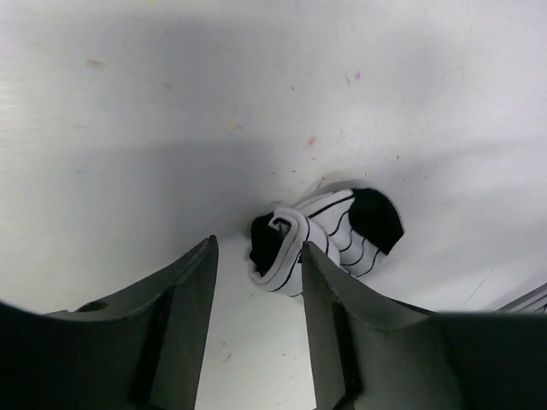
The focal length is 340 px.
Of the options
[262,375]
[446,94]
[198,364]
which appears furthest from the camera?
[262,375]

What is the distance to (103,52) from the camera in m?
0.116

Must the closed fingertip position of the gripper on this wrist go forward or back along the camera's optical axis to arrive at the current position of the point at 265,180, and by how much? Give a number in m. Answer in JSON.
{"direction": "forward", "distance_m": 0.024}

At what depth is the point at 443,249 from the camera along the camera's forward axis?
300 mm

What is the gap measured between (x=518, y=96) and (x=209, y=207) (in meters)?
0.259

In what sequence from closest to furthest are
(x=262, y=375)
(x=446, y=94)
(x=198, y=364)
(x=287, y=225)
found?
(x=198, y=364) → (x=287, y=225) → (x=446, y=94) → (x=262, y=375)

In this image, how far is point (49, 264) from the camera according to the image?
0.446 feet

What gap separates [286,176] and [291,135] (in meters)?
0.022

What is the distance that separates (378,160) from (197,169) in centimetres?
11.6

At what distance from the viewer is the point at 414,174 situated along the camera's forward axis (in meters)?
0.234

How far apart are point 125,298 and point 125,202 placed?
70mm

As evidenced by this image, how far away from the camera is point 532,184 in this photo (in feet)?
1.115

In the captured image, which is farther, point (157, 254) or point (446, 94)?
point (446, 94)

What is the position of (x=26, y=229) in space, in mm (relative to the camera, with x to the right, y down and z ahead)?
(-94, 8, 127)

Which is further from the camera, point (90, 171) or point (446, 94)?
point (446, 94)

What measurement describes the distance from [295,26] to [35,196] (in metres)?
0.127

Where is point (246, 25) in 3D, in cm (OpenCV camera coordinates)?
(-1.1, -7.5, 13.6)

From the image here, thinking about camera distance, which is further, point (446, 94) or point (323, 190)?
point (446, 94)

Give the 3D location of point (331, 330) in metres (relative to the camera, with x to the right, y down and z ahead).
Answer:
(0.014, 0.029, 0.077)

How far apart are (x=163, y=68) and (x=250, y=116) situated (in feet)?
0.141

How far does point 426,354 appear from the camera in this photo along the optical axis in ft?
0.123

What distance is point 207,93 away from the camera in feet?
0.459

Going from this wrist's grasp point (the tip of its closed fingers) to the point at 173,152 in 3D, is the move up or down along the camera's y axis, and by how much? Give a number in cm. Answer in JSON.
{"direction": "up", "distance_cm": 4.1}

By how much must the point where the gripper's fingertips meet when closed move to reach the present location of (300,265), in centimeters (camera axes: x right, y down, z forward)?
(2.0, 1.2, 2.1)

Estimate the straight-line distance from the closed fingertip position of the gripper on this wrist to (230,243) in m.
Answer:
0.033

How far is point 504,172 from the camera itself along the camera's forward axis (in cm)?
30.0

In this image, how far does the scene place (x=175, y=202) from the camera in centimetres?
15.3
